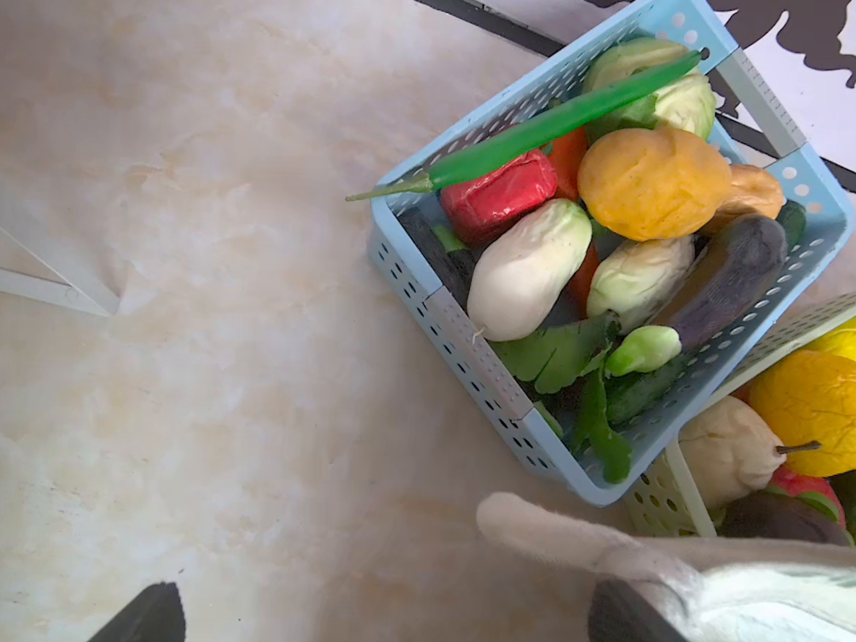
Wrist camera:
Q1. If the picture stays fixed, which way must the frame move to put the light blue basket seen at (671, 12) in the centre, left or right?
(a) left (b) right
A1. (b) right

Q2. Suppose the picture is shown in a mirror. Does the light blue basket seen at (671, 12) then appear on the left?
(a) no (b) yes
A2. (b) yes

